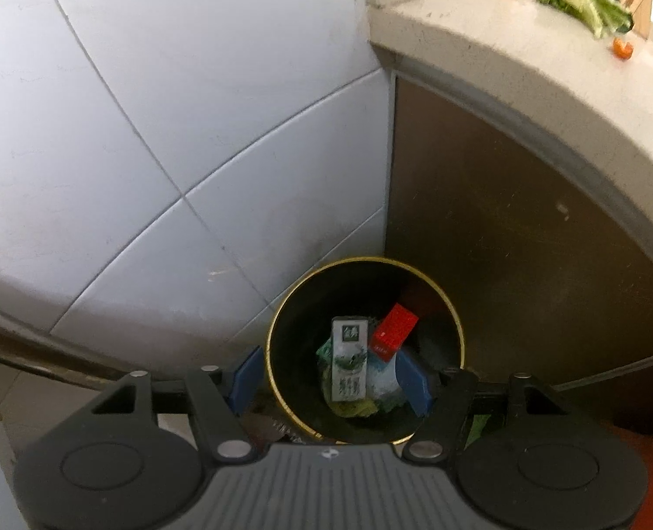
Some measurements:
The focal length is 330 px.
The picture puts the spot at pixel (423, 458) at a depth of 55 mm.
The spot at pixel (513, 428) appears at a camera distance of 59 mm.
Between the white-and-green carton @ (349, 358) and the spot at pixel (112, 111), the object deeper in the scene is the white-and-green carton @ (349, 358).
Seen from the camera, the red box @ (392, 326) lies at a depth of 444 mm.
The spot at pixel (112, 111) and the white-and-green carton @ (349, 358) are 429 mm apart.
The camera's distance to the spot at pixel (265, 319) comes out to 461 mm.
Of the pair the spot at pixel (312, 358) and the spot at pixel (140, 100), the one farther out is the spot at pixel (312, 358).
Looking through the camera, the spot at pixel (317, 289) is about 423 mm away.
